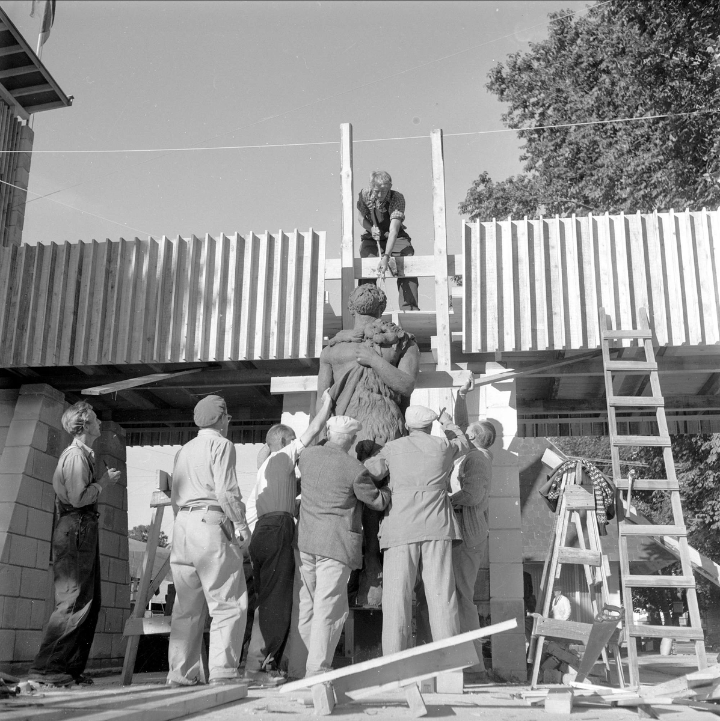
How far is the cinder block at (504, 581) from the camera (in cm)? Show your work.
Edges: (505, 562), (505, 599)
True size ~ 31.6 cm
Size in pixels = 599 - 562 = 37 px
Focal length ~ 830 px
Distance = focal length * true size / size in pixels = 830 * 31.6 / 37 = 708.9 cm
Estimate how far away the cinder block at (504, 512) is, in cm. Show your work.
Edges: (504, 497), (504, 529)
True size ~ 28.3 cm
Size in pixels = 529 - 497 = 32 px
Distance = focal length * true size / size in pixels = 830 * 28.3 / 32 = 734.0 cm
